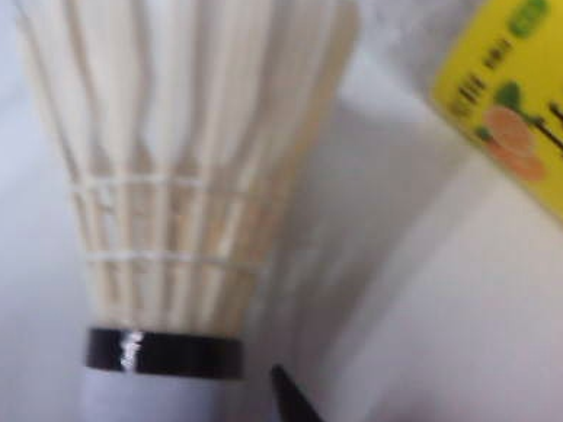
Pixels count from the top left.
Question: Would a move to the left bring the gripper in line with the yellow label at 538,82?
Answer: No.

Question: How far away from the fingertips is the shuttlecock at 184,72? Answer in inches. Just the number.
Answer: 1.8

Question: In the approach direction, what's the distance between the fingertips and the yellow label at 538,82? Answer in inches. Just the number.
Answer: 1.8

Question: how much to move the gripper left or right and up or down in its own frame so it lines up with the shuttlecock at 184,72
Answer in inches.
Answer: right 0.3 and up 1.3

